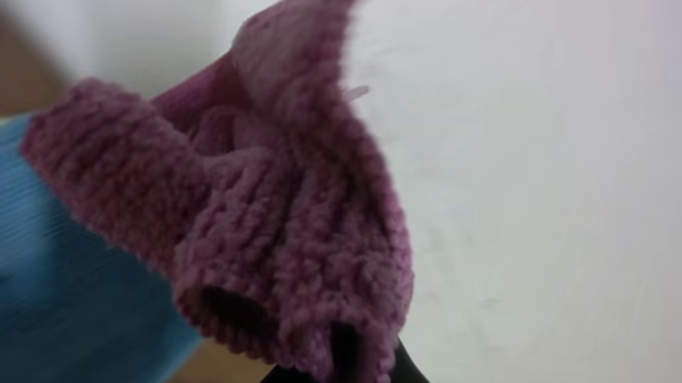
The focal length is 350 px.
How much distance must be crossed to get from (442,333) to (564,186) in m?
0.148

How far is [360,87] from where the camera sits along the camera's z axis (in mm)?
229

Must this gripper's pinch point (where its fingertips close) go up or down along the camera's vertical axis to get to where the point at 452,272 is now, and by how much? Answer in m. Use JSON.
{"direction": "down", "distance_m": 0.028}

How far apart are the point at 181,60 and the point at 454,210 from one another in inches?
8.01

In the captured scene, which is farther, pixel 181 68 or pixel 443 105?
pixel 443 105

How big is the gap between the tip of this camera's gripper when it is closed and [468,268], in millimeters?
197

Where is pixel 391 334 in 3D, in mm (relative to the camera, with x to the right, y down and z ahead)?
(9, 28, 68)

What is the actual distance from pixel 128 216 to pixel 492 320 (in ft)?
0.912

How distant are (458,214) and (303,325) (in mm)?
212

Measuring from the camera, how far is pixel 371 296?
0.069 meters

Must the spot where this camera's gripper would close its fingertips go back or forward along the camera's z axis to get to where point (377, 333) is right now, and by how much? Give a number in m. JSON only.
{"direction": "back", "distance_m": 0.030}

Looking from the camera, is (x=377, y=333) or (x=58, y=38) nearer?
(x=377, y=333)

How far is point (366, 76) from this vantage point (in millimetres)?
227

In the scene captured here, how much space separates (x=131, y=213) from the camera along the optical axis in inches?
3.23

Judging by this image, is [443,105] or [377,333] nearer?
[377,333]

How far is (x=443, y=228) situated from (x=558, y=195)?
0.091m

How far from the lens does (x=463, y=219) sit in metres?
0.257

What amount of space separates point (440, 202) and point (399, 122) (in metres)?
0.067

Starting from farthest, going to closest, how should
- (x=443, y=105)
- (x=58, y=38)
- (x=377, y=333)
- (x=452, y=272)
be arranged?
(x=452, y=272), (x=443, y=105), (x=58, y=38), (x=377, y=333)

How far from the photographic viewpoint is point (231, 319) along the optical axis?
0.264ft

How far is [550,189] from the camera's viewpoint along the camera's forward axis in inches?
10.13

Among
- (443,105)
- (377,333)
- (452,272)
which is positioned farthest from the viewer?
(452,272)

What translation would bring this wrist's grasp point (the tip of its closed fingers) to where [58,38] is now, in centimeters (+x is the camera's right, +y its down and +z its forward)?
(-15.2, -11.6, 8.8)

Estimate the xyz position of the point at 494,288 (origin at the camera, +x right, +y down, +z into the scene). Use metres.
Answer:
(0.119, 0.076, 0.270)

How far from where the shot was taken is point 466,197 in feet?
0.832

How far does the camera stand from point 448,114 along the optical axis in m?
0.239

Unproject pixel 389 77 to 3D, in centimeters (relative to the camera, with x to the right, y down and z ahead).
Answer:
(3.0, -7.6, 22.9)
